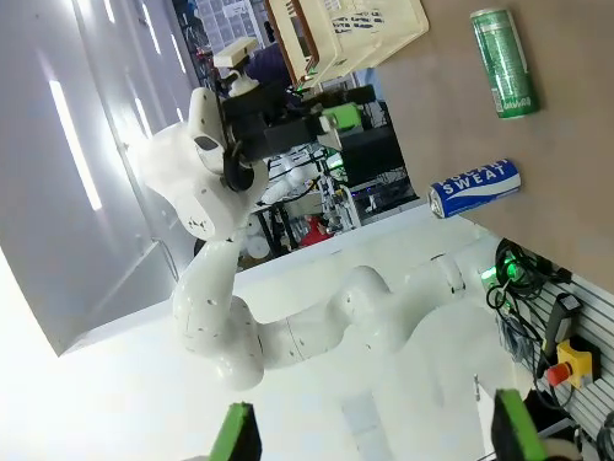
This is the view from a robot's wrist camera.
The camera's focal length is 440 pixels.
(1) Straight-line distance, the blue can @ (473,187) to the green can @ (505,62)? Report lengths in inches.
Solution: ~7.6 in
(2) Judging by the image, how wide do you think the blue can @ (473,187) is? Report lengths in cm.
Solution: ~5.1 cm
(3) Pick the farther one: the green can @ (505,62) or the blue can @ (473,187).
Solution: the blue can
